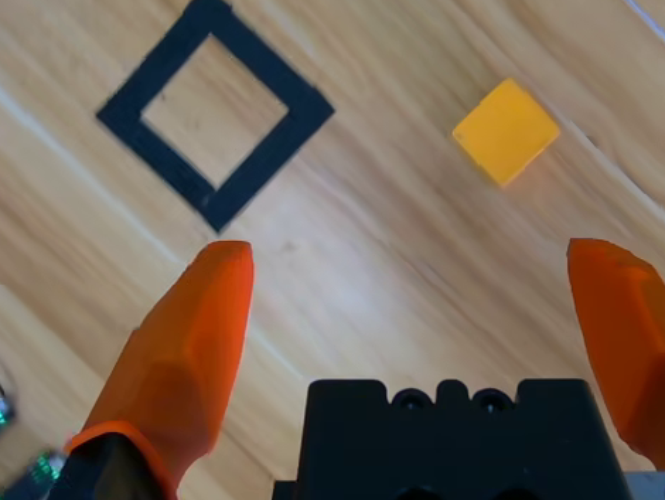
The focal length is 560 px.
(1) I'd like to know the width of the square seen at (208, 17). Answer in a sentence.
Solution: The span of the square seen at (208, 17) from edge to edge is 10.0 cm.
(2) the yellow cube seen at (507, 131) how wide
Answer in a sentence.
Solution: The real-world width of the yellow cube seen at (507, 131) is close to 4.1 cm.
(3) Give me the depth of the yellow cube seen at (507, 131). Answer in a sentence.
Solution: From the lens, the yellow cube seen at (507, 131) is about 27.4 cm away.
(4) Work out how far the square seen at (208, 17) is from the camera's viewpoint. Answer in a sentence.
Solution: The square seen at (208, 17) appears at a camera distance of 31.5 cm.
